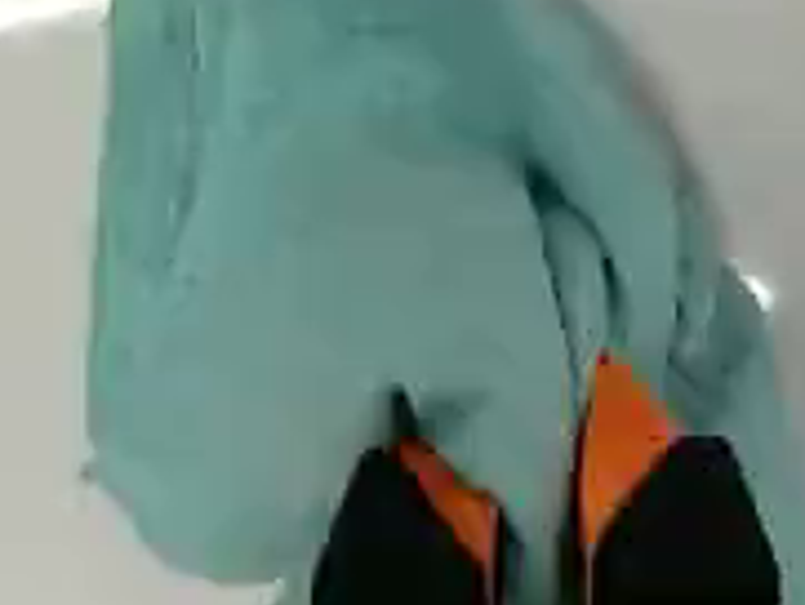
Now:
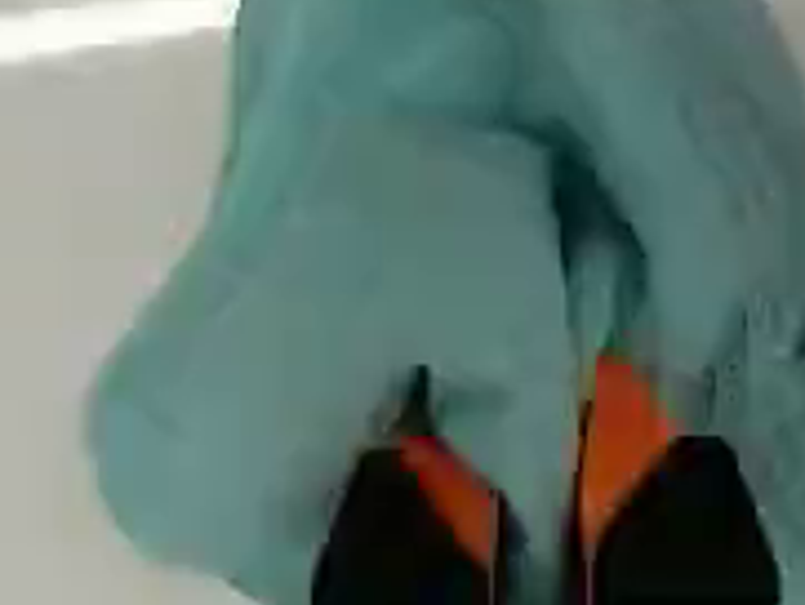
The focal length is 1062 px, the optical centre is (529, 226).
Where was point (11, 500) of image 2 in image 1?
out of view
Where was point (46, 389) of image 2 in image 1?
out of view
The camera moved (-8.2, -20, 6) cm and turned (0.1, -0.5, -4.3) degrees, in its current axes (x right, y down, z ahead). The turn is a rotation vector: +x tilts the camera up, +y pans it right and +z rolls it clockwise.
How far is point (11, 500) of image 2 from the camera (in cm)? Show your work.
In image 1: out of view, so can't triangulate
Depth ≈ 27.0 cm
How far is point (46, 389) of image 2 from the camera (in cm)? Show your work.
In image 1: out of view, so can't triangulate
Depth ≈ 27.1 cm
